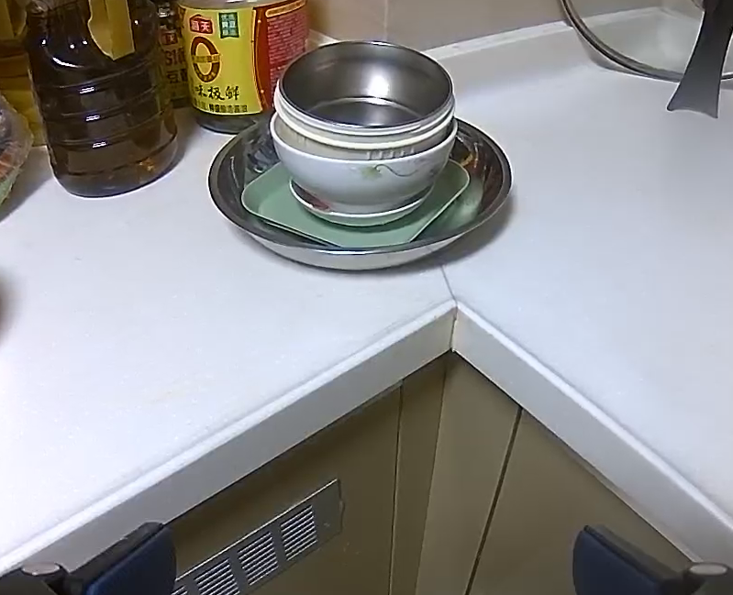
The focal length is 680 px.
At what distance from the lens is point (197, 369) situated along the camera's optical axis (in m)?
0.376

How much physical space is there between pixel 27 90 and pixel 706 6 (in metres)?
0.645

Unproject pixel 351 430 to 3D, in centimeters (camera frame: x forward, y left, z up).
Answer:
(45.1, 1.0, -8.8)

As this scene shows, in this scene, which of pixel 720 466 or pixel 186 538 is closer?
pixel 720 466

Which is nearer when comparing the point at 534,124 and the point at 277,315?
the point at 277,315

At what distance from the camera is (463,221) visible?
0.450 m

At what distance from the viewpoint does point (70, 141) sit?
486 mm

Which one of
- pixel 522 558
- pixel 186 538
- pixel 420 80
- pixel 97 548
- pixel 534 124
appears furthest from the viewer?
pixel 534 124

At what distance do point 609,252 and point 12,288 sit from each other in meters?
0.419

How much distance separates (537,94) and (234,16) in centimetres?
31.0

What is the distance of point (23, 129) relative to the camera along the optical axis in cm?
50.9

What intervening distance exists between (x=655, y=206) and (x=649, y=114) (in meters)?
0.180

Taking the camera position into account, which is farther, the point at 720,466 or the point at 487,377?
the point at 487,377

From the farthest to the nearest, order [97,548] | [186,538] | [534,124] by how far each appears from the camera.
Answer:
[534,124]
[186,538]
[97,548]

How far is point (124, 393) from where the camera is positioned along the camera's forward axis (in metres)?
0.363

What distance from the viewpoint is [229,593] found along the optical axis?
1.559 feet

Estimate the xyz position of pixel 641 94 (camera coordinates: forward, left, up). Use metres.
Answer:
(0.671, -0.291, 0.222)

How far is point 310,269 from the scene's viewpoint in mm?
441

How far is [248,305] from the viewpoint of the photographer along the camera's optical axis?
1.362 feet

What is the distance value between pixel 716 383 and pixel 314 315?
0.806 ft

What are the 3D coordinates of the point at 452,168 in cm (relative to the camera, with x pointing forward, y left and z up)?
(50.5, -6.4, 9.7)

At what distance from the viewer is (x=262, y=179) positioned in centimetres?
50.1

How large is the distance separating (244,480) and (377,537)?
0.739 feet
